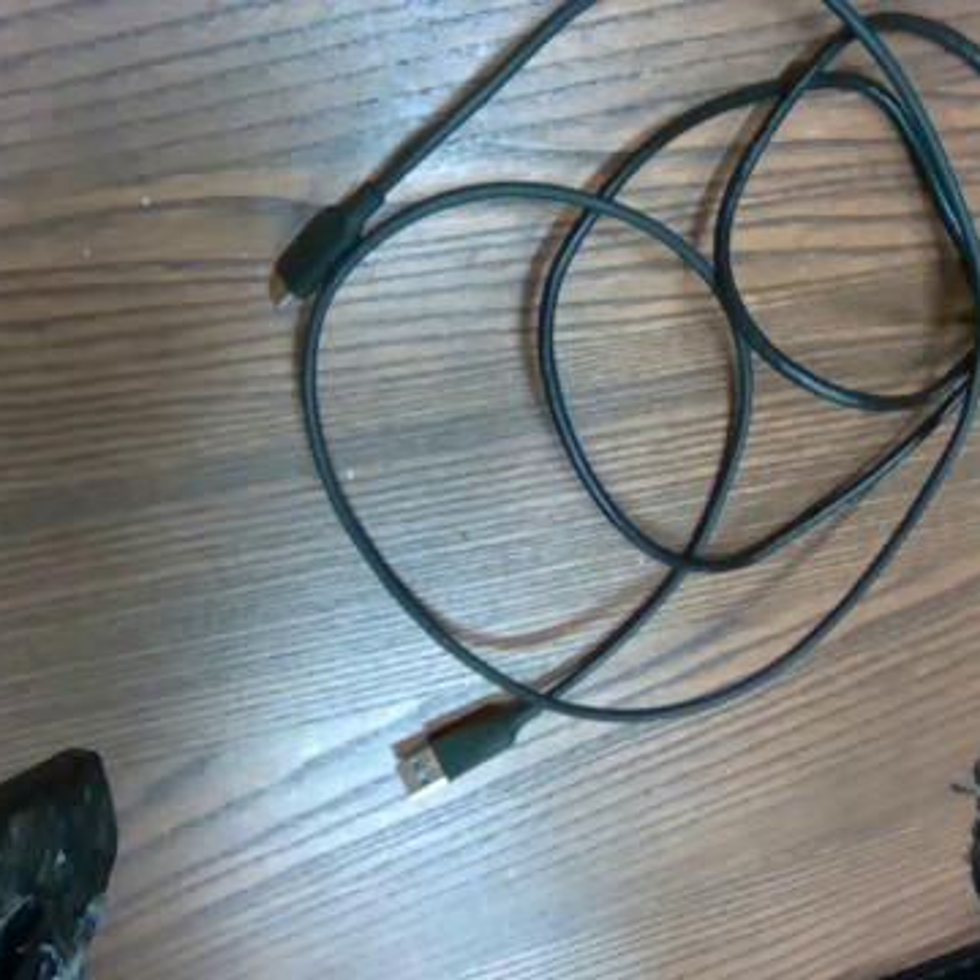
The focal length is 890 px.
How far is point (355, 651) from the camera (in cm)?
27.4
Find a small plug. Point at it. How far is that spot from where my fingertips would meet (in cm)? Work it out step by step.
Where the fingertips would meet: at (546, 805), depth ≈ 9.5 cm
Small plug: at (325, 240), depth ≈ 22.9 cm
Ahead = object depth - fingertip depth = 22.9 - 9.5 = 13.4 cm
Right of the fingertips ≈ -5.9 cm
Down from the fingertips ≈ -9.9 cm
Total distance = √(ahead² + right² + down²) = √(13.4² + (-5.9)² + (-9.9)²) = 17.7 cm
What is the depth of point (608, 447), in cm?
27.5
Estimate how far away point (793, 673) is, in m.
0.33
